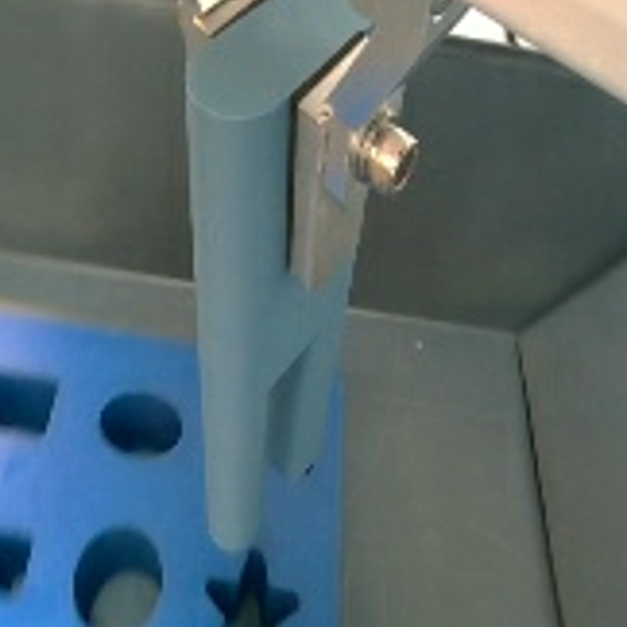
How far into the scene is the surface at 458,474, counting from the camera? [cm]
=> It's about 39.6 centimeters away.
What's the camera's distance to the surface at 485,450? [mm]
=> 408 millimeters, roughly.
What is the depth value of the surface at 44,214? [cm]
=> Looks like 40.9 centimeters.
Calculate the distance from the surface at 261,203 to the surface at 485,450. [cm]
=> I'd say 31.7 centimeters.
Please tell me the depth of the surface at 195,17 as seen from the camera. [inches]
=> I'd estimate 5.2 inches.
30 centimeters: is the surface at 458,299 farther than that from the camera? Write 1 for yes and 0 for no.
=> 1
